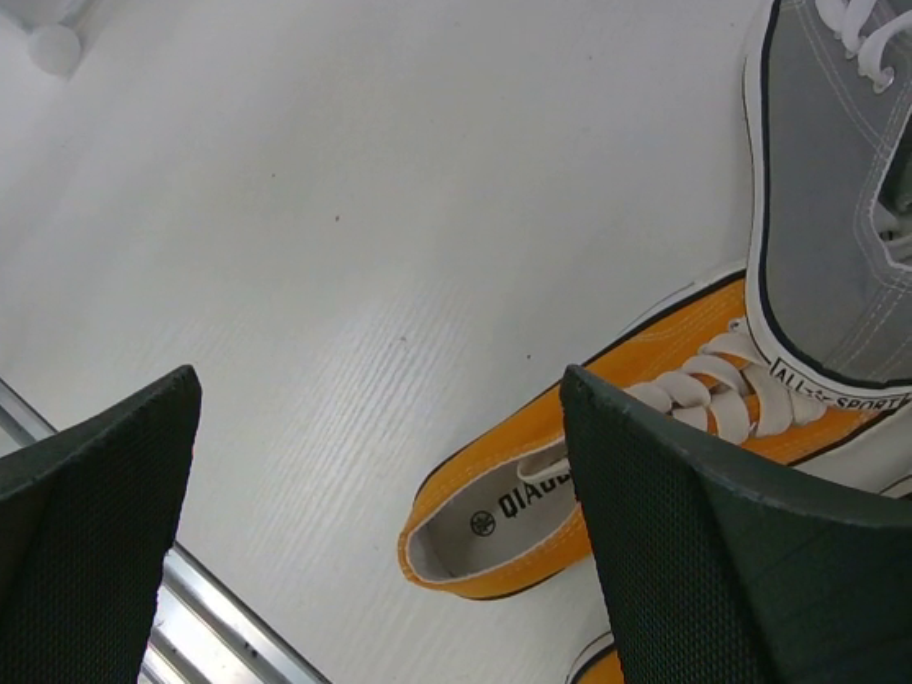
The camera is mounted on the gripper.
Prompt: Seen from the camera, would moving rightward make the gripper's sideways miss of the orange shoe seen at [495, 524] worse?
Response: no

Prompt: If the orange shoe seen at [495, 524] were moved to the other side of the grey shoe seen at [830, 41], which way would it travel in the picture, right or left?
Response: right

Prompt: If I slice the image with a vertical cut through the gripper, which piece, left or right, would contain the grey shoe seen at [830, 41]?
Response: right

